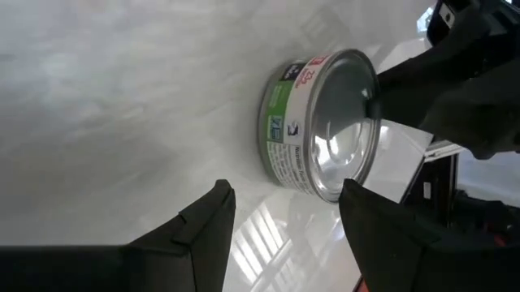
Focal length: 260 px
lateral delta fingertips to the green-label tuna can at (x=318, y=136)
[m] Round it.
0.02 m right
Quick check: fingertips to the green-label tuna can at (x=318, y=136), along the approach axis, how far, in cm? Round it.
Around 3 cm
